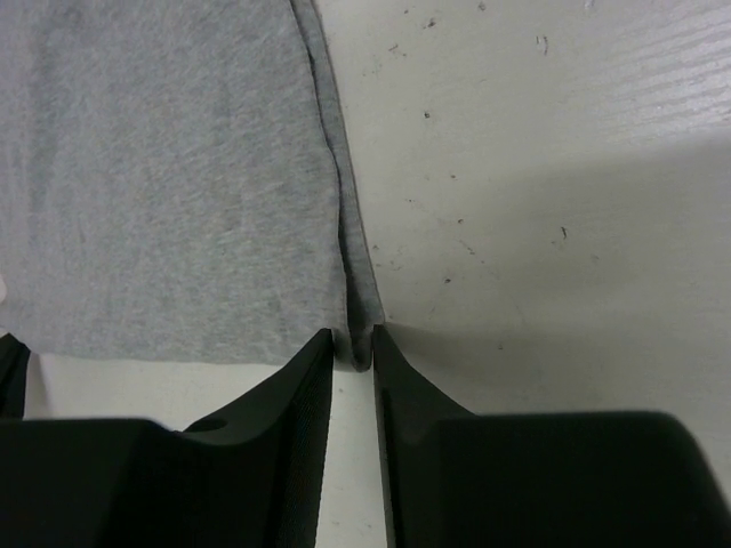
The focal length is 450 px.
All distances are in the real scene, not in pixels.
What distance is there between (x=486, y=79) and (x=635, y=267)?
58 mm

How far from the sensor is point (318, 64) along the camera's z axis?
0.142 metres

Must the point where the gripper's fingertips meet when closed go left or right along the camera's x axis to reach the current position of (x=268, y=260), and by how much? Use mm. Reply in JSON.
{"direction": "left", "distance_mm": 34}

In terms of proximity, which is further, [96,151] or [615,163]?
[96,151]

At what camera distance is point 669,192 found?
0.094 metres

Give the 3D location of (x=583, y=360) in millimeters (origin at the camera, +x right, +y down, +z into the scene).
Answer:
(54, 21, 112)

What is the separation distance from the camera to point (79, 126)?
10.03 inches

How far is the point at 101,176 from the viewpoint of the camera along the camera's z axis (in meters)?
0.249

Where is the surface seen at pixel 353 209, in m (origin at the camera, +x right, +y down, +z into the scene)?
(-0.004, -0.022, 0.144)

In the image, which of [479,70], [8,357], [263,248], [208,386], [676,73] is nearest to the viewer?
[676,73]

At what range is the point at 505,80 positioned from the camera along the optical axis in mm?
109

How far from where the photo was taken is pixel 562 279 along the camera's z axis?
0.365ft

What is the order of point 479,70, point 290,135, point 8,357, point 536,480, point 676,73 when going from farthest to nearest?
1. point 8,357
2. point 290,135
3. point 479,70
4. point 676,73
5. point 536,480

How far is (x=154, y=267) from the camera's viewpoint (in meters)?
0.232

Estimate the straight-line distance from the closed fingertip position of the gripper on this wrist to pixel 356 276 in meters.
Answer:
0.020

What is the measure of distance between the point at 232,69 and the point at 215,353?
0.125 metres

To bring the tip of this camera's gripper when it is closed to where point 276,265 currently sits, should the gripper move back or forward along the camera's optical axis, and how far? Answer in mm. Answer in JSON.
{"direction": "forward", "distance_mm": 25}

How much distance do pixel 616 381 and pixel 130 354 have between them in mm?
264

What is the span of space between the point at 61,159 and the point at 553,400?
311 millimetres

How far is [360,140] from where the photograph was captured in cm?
13.8

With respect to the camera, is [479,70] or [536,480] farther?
[479,70]

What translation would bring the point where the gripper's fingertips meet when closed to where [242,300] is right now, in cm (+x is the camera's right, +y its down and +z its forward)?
(-4.8, -1.0, 4.1)

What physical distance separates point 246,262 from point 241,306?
0.020m

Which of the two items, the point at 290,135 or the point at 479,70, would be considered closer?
the point at 479,70

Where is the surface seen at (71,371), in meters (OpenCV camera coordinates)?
(-0.241, 0.076, 0.362)

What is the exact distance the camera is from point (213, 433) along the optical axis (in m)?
0.068
